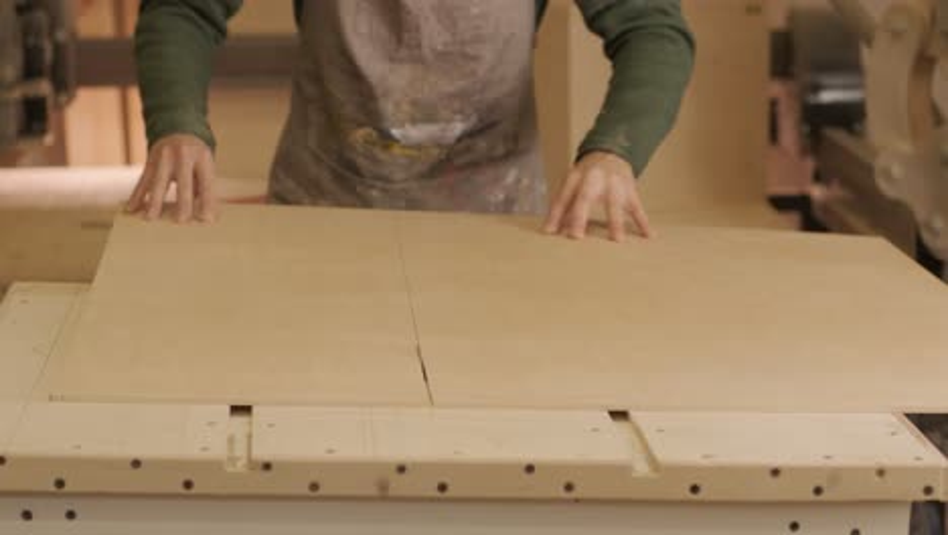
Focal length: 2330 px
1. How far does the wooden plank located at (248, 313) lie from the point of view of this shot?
Roughly 2.85 m.
